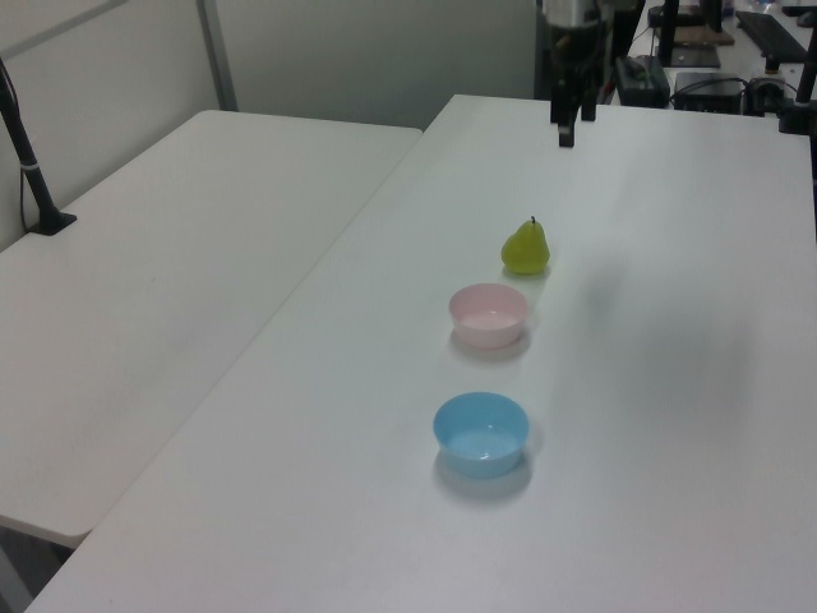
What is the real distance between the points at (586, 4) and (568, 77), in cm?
10.2
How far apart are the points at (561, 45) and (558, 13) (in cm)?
4.5
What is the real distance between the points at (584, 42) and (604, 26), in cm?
4.6
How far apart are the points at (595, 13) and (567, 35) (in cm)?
4.8
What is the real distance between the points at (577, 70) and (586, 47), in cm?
3.6
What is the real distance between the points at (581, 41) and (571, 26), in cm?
2.7
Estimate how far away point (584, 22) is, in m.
1.022
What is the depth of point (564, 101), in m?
1.065
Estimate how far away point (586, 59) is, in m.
1.058
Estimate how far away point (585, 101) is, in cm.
117.4
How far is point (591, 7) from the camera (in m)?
1.012
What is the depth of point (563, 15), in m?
1.026
